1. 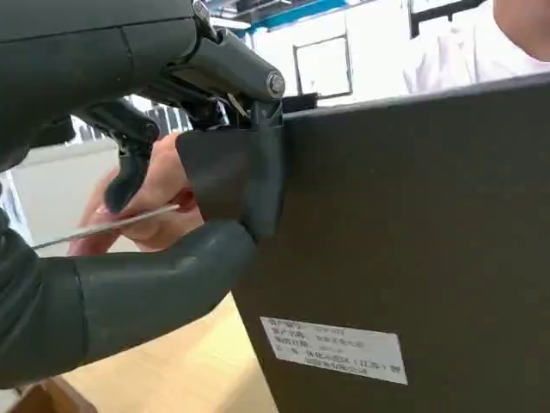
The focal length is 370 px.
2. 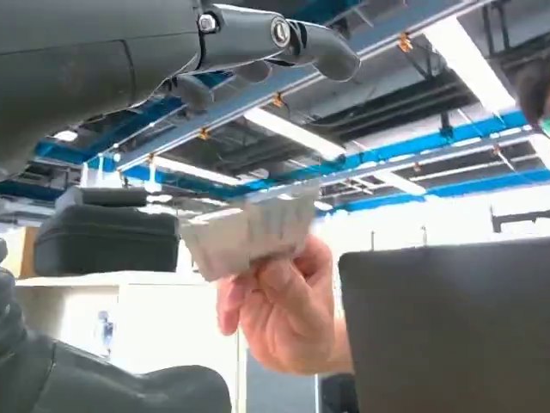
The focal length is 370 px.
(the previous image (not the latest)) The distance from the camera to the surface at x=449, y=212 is one hundred fourteen millimetres.
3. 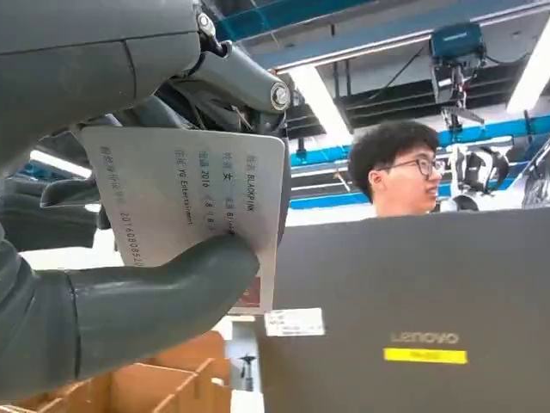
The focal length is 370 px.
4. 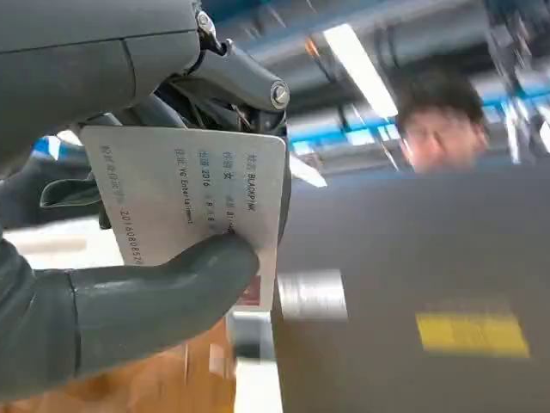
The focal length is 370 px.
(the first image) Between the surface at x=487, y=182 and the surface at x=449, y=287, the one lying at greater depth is the surface at x=449, y=287.
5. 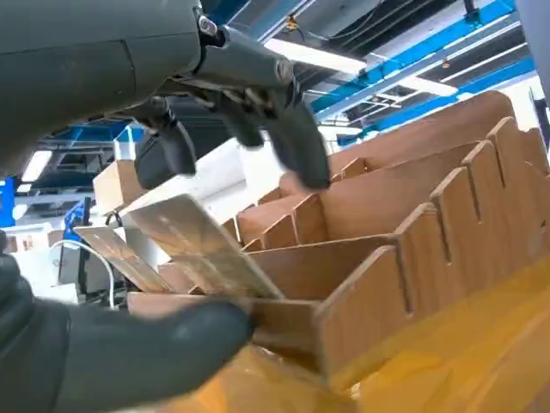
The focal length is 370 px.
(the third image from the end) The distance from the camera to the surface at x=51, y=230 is seven hundred sixteen millimetres.
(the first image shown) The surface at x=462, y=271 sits one hundred twenty-one millimetres from the camera.
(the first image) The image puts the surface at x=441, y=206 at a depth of one hundred fourteen millimetres.
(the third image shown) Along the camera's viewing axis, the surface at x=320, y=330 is three hundred ninety-six millimetres out.
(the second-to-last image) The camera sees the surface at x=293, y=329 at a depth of three hundred sixty-seven millimetres.
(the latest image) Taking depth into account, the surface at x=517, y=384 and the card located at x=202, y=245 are one hundred twenty-six millimetres apart.
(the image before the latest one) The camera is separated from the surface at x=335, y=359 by three hundred fifty millimetres.
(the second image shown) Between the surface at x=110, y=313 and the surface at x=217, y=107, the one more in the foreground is the surface at x=110, y=313.
